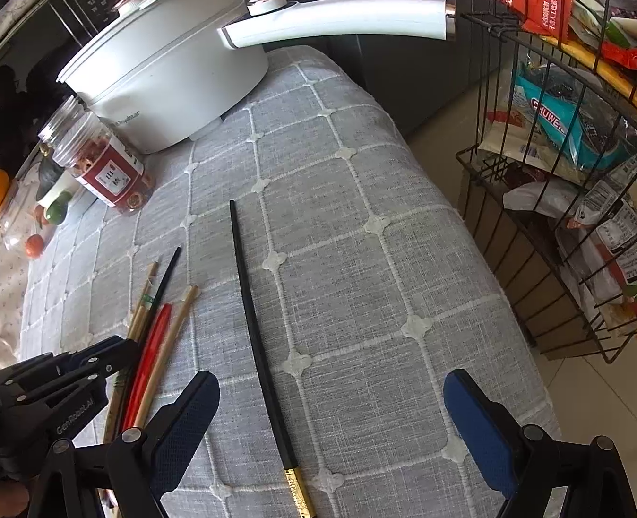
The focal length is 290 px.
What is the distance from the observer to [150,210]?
258 mm

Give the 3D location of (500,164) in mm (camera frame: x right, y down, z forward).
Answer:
(195, -110, 262)

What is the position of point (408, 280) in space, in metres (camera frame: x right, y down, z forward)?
(0.051, 0.011, 0.160)

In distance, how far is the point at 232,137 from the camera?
10.54 inches

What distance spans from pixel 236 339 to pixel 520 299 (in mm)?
357

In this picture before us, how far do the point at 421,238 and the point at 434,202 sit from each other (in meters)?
0.031

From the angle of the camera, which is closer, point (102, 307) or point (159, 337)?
point (159, 337)

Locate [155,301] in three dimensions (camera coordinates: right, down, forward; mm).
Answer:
(-131, 31, 205)

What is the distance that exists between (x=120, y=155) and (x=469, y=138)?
0.653 metres

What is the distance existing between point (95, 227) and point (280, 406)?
321 millimetres

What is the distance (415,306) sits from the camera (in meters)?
0.152

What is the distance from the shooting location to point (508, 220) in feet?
0.899

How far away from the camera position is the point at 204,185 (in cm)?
24.7

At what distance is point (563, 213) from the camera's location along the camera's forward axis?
0.616 ft

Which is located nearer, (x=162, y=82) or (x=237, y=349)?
(x=237, y=349)

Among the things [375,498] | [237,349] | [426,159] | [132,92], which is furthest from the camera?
[426,159]

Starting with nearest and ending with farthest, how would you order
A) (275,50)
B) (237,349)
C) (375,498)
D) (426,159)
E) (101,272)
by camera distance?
1. (375,498)
2. (237,349)
3. (101,272)
4. (275,50)
5. (426,159)

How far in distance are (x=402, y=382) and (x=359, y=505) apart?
72mm

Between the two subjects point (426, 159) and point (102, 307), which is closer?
point (102, 307)

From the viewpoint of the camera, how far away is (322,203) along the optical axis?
0.199 metres

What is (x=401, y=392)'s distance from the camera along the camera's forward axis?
0.133 metres

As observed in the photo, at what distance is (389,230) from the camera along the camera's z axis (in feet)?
0.577

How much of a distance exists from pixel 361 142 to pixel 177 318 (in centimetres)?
19.1
